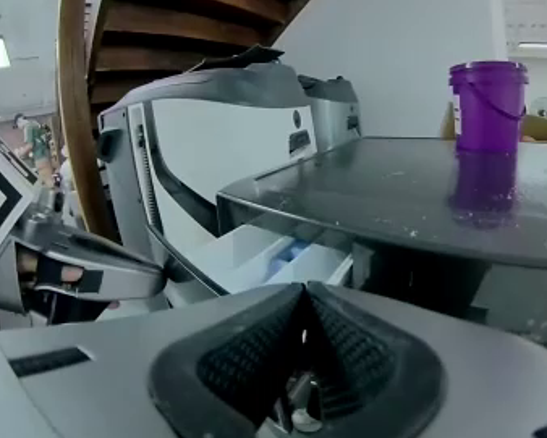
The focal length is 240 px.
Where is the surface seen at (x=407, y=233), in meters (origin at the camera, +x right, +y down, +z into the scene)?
(0.098, 0.014, 0.166)

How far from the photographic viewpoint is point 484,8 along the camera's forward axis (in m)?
0.695

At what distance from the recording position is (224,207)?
0.319m

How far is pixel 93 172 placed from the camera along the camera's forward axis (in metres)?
1.209

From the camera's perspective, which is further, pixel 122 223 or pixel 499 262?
pixel 122 223

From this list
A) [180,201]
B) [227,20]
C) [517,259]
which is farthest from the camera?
[227,20]

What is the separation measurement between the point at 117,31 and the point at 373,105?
154.2 centimetres

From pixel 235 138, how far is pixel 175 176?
0.186 m

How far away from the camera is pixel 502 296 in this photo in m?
0.117

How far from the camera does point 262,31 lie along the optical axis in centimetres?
150.4

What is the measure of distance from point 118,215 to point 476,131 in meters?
1.061

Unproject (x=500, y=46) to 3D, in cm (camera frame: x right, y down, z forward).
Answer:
(138.3, -100.2, 83.9)

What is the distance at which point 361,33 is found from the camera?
3.794 ft

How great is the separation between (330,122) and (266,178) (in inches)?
33.43

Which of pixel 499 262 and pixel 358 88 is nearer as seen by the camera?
pixel 499 262

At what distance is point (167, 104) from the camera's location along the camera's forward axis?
0.523m

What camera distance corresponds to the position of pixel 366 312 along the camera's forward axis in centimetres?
8.1

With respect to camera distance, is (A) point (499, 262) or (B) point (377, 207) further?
(B) point (377, 207)

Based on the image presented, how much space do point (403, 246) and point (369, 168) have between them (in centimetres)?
20.9

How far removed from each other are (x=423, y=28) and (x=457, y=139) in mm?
1157

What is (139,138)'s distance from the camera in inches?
23.77

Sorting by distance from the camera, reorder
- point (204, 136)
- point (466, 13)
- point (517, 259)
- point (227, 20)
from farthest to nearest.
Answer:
point (227, 20) → point (466, 13) → point (204, 136) → point (517, 259)

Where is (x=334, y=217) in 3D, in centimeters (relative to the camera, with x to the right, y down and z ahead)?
(5.2, 0.0, 20.9)
